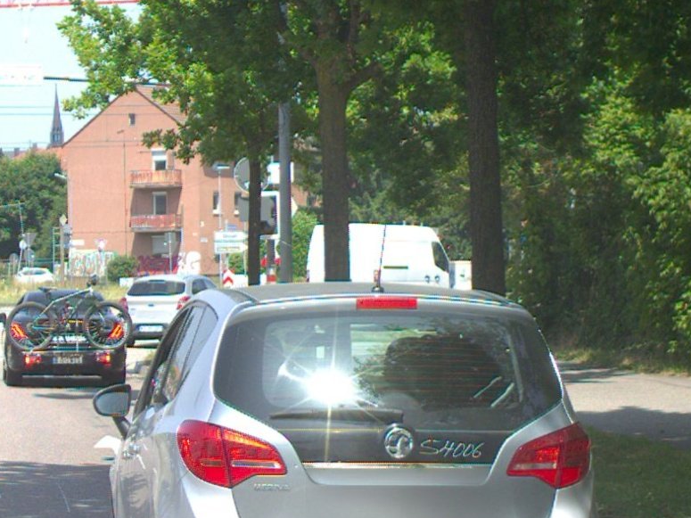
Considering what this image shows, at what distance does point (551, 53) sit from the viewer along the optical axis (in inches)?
1184

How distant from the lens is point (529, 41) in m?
29.8

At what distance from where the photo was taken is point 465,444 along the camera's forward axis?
10970 millimetres

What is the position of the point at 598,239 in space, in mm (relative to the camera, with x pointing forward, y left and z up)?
(48103, -3951, 297)

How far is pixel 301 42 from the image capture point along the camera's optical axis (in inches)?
1523

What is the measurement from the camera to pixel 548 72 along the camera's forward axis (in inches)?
1187

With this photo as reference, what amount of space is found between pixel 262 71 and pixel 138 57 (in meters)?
4.75

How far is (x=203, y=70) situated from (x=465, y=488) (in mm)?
33287

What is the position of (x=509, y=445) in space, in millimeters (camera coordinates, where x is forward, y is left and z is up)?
(10960, -586, -661)

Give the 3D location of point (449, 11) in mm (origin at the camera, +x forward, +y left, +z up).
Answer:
(27526, -933, 2205)

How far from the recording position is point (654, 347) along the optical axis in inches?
1740

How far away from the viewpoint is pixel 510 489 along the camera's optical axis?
10989mm

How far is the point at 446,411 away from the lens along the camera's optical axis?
11.0m

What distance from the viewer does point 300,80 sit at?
3815 centimetres
